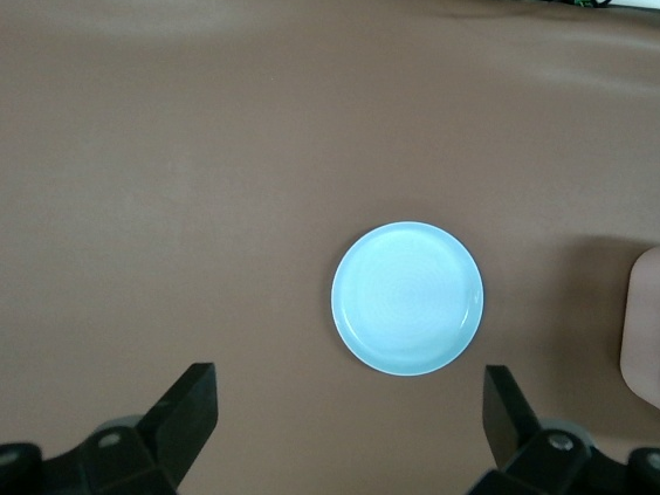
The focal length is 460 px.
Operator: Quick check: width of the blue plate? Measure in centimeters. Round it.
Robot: about 19 centimeters
